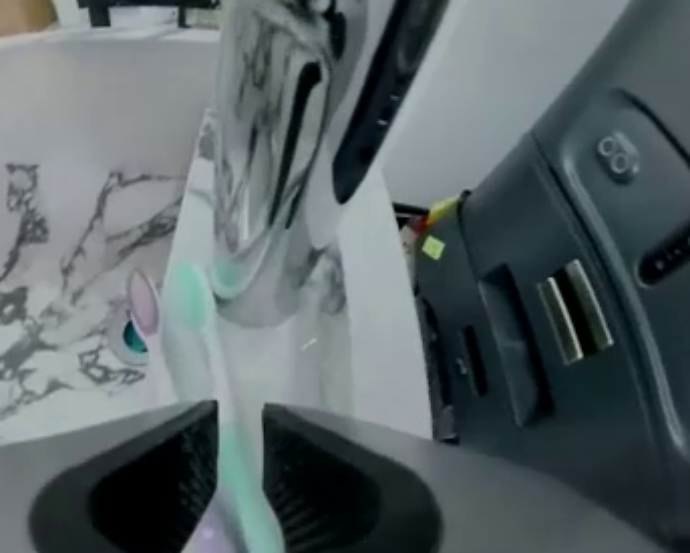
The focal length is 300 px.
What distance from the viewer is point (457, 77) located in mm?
488

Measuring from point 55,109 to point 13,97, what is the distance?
53 mm

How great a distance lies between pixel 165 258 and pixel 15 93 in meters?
0.247

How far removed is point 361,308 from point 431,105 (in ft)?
1.797

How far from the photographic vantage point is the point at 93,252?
0.230 m

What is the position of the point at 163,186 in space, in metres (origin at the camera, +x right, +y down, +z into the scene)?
(-0.205, -0.107, 0.298)

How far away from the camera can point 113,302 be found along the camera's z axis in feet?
0.731

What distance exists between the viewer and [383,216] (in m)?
0.156

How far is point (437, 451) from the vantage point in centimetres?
7.6

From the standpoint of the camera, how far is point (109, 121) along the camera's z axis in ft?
0.732

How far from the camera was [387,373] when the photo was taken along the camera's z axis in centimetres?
12.0

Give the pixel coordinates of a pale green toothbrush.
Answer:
[242,479]

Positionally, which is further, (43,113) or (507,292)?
(507,292)

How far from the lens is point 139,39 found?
0.552 ft

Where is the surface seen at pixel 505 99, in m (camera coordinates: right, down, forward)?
(0.323, -0.321, 0.532)

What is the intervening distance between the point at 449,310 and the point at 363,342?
17.78 inches

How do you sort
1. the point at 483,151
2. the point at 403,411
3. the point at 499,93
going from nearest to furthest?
1. the point at 403,411
2. the point at 499,93
3. the point at 483,151

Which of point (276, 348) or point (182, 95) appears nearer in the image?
point (276, 348)
